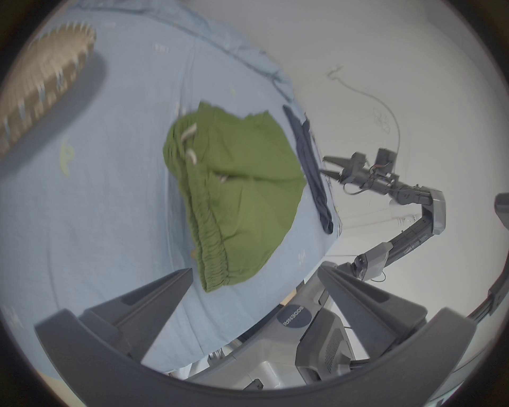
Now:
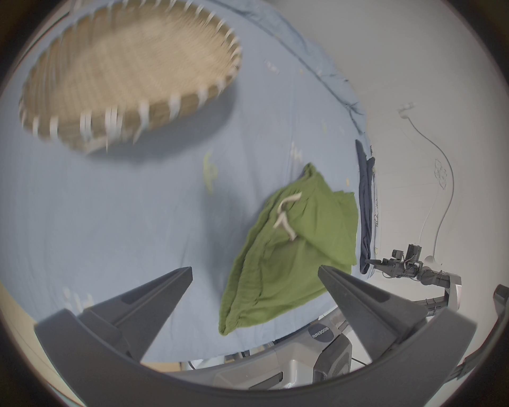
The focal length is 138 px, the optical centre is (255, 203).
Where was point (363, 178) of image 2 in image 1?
[299, 140]
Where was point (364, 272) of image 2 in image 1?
[330, 231]
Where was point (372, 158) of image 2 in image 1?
[306, 121]
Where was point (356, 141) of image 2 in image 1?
[284, 106]
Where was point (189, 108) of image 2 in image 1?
moved
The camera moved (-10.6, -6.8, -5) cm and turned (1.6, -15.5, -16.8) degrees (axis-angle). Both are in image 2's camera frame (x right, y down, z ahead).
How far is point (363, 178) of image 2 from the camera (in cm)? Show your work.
Same point in image 1: (299, 140)
Lens distortion: too large to triangulate
Depth: about 59.1 cm
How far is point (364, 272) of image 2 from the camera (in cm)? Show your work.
Same point in image 1: (330, 231)
Lens distortion: too large to triangulate
Depth: about 55.1 cm
